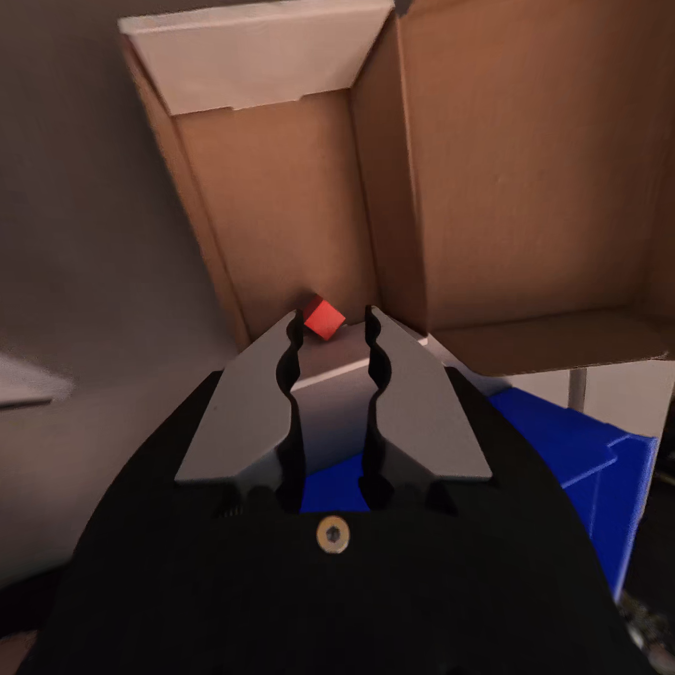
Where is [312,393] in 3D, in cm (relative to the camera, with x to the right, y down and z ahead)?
(-2.0, 4.4, 22.3)

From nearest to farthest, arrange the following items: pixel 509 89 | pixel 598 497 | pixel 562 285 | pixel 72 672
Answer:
1. pixel 72 672
2. pixel 509 89
3. pixel 562 285
4. pixel 598 497

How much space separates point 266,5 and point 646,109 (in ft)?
0.52

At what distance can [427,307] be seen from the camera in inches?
6.41

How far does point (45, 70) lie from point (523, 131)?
22.0cm

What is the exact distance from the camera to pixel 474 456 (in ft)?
0.22

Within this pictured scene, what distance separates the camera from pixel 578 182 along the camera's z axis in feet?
0.43

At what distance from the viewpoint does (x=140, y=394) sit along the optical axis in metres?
0.19

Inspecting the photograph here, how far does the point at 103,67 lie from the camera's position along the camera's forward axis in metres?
0.14

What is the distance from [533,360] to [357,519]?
0.12 meters

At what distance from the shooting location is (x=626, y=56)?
0.11 m

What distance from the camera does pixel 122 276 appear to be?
0.16 m

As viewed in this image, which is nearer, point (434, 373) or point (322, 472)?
point (434, 373)

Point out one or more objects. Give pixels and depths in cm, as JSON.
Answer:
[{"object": "open cardboard box", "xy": [277, 190], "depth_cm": 17.2}, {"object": "red cube", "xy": [323, 322], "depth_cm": 18.2}]

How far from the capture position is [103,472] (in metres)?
0.20

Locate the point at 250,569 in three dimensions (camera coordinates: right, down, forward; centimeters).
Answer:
(-1.4, 3.8, 4.6)

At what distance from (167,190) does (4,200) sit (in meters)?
0.07

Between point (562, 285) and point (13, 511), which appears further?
point (13, 511)
